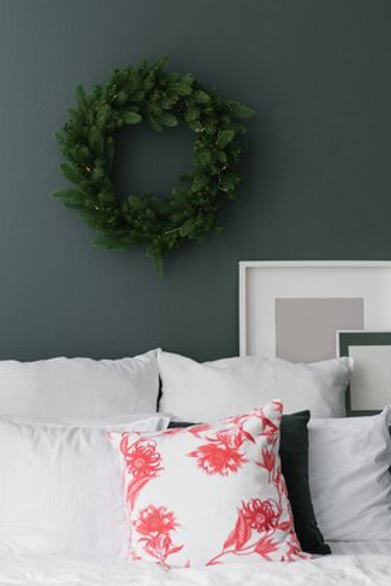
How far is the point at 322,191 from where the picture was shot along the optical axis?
3623 millimetres

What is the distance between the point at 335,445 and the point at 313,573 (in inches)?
24.8

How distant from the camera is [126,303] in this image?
357 cm

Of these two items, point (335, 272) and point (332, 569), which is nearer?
point (332, 569)

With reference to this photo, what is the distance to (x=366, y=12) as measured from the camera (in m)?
3.61

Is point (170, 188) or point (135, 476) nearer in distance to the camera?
point (135, 476)

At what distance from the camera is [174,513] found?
2.72 m

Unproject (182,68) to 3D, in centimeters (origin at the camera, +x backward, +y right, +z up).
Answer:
(-356, -4, 75)

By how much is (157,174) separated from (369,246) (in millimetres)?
759

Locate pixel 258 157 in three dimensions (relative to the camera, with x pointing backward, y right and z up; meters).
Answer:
(-3.60, 0.21, 0.46)

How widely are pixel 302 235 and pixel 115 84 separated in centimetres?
81

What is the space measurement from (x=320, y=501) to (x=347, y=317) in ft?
2.55

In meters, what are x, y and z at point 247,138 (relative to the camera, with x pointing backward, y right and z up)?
(-3.59, 0.17, 0.52)

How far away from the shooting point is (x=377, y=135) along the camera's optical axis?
11.9 feet

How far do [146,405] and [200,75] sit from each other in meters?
1.11

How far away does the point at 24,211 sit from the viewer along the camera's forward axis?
11.6ft

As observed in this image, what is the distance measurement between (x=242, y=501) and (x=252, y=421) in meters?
0.24

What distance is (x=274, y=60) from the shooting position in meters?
3.59

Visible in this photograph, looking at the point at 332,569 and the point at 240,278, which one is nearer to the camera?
the point at 332,569

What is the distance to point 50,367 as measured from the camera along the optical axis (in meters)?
3.37

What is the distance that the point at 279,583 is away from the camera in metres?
2.50
